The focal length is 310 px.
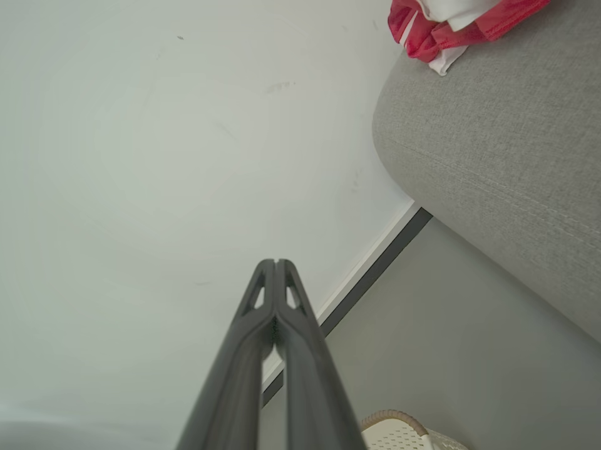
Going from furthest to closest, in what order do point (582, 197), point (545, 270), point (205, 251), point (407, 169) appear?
point (205, 251)
point (407, 169)
point (545, 270)
point (582, 197)

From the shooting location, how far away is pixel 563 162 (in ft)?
0.58

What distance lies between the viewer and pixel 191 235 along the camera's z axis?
0.60m

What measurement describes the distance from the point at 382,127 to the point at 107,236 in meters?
0.53

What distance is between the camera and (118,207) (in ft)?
1.80

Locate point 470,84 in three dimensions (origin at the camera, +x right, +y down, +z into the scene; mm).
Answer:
(136, -113, 256)

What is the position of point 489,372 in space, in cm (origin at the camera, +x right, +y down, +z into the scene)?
(29.0, 22.7, 45.9)

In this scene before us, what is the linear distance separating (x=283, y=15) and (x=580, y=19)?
0.40 m

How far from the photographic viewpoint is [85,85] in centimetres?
45.8

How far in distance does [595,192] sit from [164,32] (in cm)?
53.6

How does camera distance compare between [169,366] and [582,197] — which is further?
[169,366]

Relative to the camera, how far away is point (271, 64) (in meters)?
0.50

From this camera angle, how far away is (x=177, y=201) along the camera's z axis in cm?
56.4

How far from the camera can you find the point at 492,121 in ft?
0.75

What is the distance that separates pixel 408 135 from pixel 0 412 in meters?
1.18

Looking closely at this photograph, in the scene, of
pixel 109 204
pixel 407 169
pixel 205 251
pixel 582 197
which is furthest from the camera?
pixel 205 251

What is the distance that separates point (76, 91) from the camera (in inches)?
18.06

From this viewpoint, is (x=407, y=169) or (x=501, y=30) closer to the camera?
(x=501, y=30)

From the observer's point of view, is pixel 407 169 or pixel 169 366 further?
pixel 169 366

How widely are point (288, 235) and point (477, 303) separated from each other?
1.211 feet

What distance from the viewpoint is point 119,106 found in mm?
481

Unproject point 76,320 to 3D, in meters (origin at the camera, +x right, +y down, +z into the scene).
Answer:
(-0.510, 0.217, 0.630)

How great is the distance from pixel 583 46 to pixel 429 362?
0.52 m
